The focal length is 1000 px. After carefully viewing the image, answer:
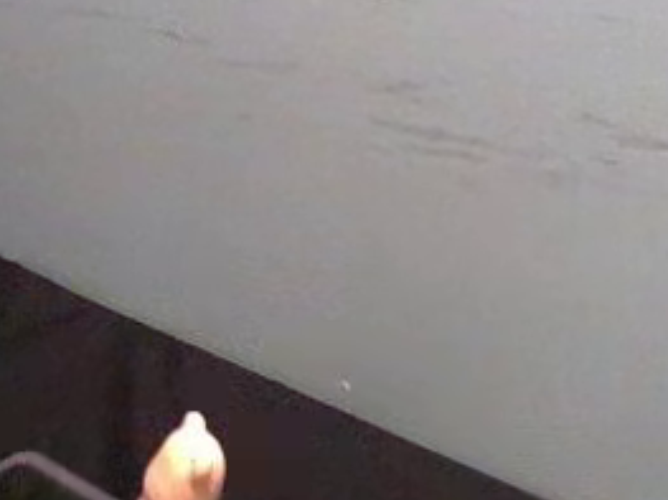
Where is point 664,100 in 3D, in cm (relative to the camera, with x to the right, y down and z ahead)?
(13.2, -6.0, 43.3)

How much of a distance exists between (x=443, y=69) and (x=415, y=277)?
104mm

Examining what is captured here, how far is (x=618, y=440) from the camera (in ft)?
1.588

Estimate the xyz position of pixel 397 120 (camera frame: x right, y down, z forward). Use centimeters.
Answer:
(2.9, -6.2, 49.3)

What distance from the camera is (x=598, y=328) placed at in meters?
0.474

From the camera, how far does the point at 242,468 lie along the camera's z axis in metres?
0.486

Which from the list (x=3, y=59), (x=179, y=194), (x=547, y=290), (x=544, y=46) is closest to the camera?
(x=544, y=46)

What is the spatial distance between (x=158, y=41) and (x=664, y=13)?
261 millimetres

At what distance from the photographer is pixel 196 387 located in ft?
1.781

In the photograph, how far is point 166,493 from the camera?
0.213 metres

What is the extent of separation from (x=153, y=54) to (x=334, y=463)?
244mm

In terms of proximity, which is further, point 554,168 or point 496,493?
point 496,493

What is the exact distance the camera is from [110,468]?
47.0 cm

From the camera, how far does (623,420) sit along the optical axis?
480mm

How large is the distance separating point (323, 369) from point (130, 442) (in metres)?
0.120

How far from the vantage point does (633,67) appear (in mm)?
435

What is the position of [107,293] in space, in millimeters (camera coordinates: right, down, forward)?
(-144, 28, 622)

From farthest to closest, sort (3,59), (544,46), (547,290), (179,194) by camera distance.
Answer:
1. (3,59)
2. (179,194)
3. (547,290)
4. (544,46)

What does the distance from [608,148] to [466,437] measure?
165 millimetres

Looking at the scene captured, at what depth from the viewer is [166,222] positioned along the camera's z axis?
1.914 ft

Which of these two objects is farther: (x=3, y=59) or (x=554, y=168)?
(x=3, y=59)

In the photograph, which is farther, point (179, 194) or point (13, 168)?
point (13, 168)

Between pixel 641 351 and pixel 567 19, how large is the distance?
0.490ft
